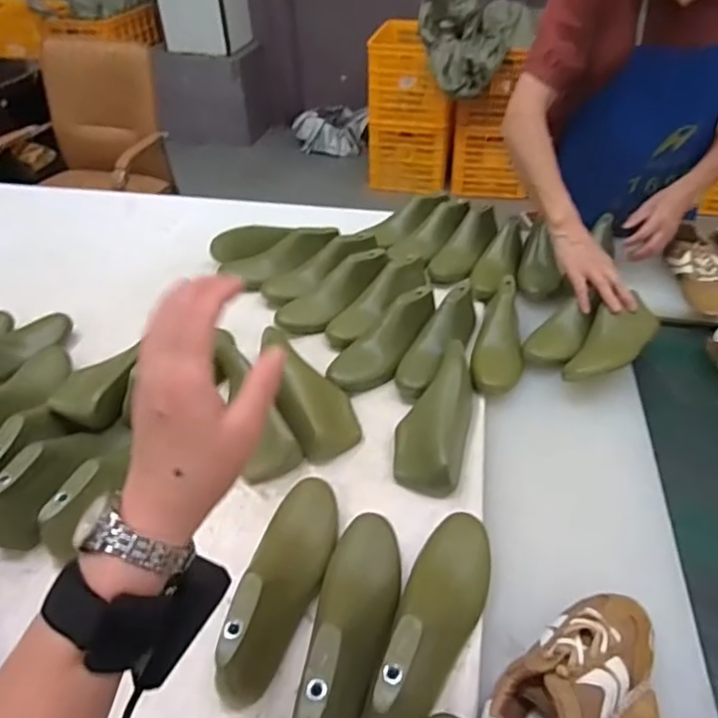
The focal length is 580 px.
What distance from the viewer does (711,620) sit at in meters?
0.63

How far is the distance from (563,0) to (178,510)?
3.342 feet

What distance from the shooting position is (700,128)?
3.443ft

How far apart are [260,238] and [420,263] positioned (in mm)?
318

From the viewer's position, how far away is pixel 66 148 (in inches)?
93.78

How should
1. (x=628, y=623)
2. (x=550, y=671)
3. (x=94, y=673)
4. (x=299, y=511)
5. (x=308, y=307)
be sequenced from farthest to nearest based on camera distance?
1. (x=308, y=307)
2. (x=299, y=511)
3. (x=628, y=623)
4. (x=550, y=671)
5. (x=94, y=673)

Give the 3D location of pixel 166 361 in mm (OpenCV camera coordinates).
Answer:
(-105, 1, 324)

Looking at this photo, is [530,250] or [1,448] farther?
[530,250]

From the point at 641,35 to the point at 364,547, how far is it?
0.95m

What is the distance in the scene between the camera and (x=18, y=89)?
87.74 inches

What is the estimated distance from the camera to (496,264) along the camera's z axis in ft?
3.48

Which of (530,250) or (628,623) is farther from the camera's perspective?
(530,250)

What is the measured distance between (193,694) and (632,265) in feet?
3.35

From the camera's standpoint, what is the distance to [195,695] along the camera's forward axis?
575mm

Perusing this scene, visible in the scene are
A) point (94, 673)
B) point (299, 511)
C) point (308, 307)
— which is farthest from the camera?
point (308, 307)

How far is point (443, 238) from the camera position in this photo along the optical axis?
1139 millimetres

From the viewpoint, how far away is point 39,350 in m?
0.93

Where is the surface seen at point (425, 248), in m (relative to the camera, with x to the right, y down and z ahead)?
(0.133, -0.220, 1.133)

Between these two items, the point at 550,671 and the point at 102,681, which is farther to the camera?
the point at 550,671

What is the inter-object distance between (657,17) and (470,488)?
881mm

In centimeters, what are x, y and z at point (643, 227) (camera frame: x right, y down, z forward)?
(51.6, -23.9, 101.5)

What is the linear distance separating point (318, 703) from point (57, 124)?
2480 mm

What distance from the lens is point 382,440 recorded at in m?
0.81
